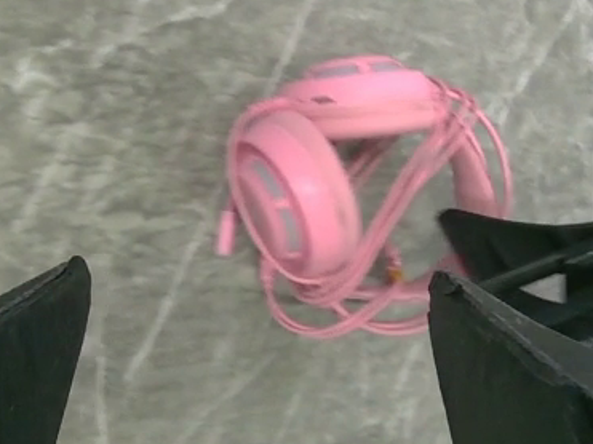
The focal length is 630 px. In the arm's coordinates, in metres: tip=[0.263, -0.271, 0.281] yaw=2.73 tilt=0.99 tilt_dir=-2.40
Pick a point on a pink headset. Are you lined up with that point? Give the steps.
Pink headset: pixel (291, 186)
Where the gripper would land if lowered straight down: (43, 228)
Offset right in the picture ≈ 0.117 m
Offset up in the picture ≈ 0.027 m
Picture right, in the arm's axes = (cos(yaw), sin(yaw)) = (cos(2.73), sin(2.73)) = (-0.916, 0.400)
Picture up, in the arm's axes = (-sin(yaw), cos(yaw)) = (-0.400, -0.916)
Move = offset right × picture right + offset up × picture up = 0.117 × (-0.916, 0.400) + 0.027 × (-0.400, -0.916) = (-0.118, 0.022) m
New position = tip + move = (0.263, -0.271) + (-0.118, 0.022) = (0.145, -0.249) m
Length of the move = √((-0.118)² + 0.022²) = 0.120 m
Lined up (within 0.02 m)? 0.120 ≥ 0.02, so no
